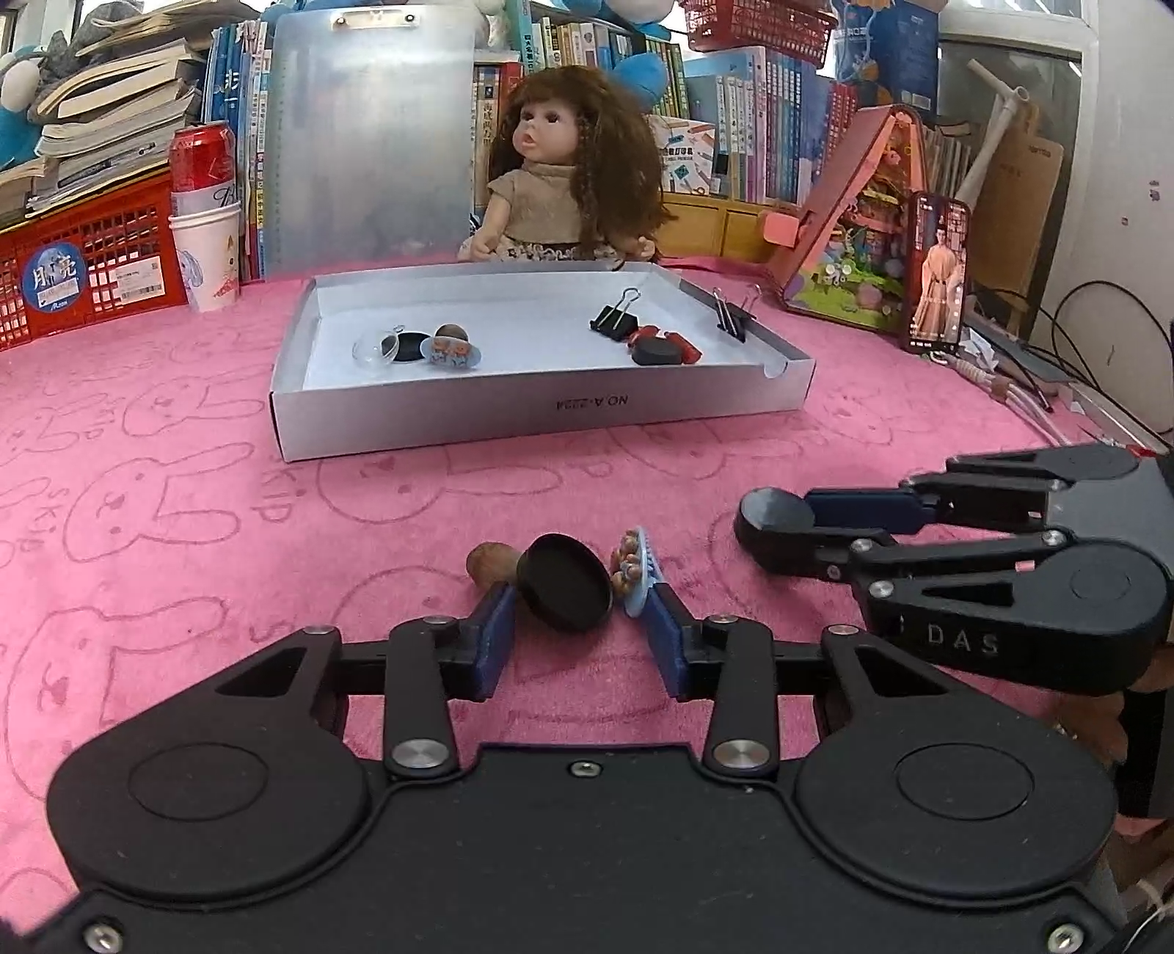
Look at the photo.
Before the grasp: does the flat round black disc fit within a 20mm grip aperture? no
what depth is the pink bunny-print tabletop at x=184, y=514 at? approx. 192mm
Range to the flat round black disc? approx. 165mm
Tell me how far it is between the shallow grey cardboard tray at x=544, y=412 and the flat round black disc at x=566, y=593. approx. 119mm
